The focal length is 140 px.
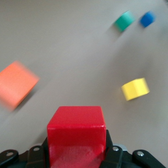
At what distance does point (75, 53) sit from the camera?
37.4 centimetres

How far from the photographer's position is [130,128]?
0.378 m

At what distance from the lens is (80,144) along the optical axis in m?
0.110

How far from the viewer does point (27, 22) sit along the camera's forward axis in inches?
12.94

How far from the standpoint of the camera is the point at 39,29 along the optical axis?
0.338 meters

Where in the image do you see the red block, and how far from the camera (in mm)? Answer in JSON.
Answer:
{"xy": [76, 134], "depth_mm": 108}

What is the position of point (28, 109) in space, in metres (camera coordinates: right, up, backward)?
(-0.104, -0.048, -0.257)

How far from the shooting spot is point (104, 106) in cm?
35.7

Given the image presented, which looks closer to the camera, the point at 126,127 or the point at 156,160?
the point at 156,160

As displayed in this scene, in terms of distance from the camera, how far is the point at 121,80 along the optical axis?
440mm

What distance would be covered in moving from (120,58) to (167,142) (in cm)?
33.0

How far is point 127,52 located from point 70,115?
1.527 ft

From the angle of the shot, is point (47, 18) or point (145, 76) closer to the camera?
point (47, 18)

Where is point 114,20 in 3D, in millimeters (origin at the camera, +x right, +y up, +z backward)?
(127, 264, -563)

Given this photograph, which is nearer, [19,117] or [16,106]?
[16,106]

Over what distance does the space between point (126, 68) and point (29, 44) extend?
328 millimetres

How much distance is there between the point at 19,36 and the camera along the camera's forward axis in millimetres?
303

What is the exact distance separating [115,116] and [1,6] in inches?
14.99
